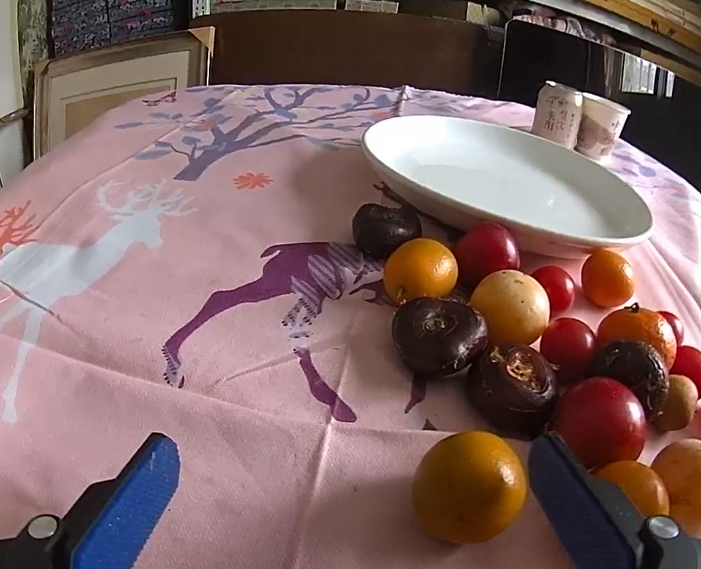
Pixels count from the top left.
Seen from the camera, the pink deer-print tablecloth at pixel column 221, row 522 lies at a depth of 124 mm.
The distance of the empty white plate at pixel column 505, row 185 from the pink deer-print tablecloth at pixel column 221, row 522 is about 349 mm.
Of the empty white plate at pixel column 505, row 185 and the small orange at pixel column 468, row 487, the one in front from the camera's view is the small orange.
